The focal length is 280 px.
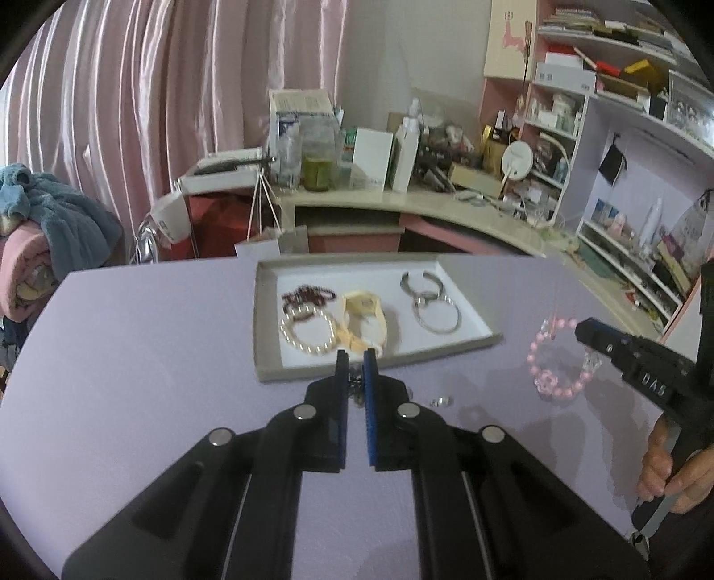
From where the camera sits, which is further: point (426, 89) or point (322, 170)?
point (426, 89)

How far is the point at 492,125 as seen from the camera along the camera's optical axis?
3.383 feet

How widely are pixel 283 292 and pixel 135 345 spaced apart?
21.8cm

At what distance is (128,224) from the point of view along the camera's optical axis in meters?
0.80

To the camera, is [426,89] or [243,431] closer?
[243,431]

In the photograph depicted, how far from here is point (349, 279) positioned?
0.41 metres

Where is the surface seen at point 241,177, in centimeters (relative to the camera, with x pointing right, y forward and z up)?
(-27.0, 56.9, 26.9)

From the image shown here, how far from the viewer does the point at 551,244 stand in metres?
0.71

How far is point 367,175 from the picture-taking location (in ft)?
2.54

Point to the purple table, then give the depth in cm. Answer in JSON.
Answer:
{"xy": [134, 356], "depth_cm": 24.2}

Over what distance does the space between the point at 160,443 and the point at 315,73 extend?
1.11 meters

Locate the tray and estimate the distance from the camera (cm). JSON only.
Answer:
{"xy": [268, 312], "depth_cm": 32.8}

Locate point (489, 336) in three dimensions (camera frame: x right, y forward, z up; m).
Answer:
(0.164, 0.307, -0.055)

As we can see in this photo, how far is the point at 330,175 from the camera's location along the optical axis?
0.72 meters

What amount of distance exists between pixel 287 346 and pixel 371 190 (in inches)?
25.22

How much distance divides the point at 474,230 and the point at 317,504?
2.732 feet

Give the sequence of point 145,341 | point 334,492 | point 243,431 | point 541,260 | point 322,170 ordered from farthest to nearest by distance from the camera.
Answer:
point 322,170
point 541,260
point 145,341
point 243,431
point 334,492

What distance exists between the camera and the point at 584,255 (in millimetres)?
674

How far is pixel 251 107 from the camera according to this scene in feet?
2.52

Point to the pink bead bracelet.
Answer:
[557, 362]
